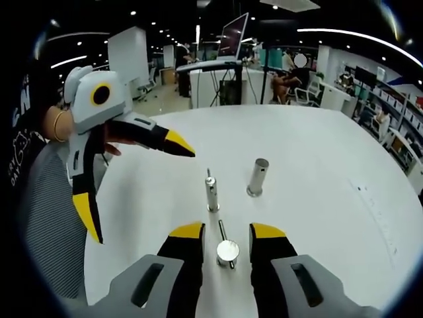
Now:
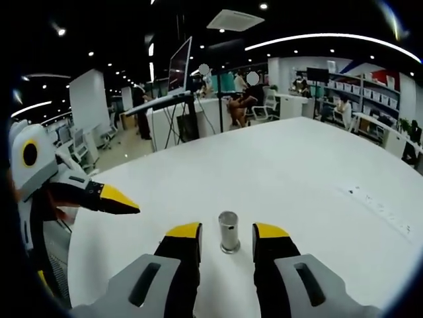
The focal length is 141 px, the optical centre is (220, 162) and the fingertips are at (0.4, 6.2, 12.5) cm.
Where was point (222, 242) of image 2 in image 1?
[249, 184]
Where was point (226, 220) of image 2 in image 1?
[260, 163]
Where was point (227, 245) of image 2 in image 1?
[252, 188]
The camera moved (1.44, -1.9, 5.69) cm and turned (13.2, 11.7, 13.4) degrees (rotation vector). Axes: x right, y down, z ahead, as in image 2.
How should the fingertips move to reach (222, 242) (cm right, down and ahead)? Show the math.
In image 1: (249, 184)
Lens distortion: too large to triangulate
Estimated depth ≈ 14.4 cm
Right of the camera ≈ 0.2 cm
Down from the camera ≈ 9.2 cm
From the fingertips = (right, down, depth) - fingertips = (0.2, 9.2, 14.4) - (0.4, 6.2, 12.5) = (-0.2, 3.0, 1.9) cm
Between the fingers? no
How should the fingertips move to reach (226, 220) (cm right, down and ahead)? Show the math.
In image 1: (260, 163)
Lens distortion: too large to triangulate
Estimated depth ≈ 12.5 cm
Right of the camera ≈ 0.6 cm
Down from the camera ≈ 5.5 cm
From the fingertips = (right, down, depth) - fingertips = (0.6, 5.5, 12.5) - (0.4, 6.2, 12.5) = (0.2, -0.7, 0.0) cm
Between the fingers? yes
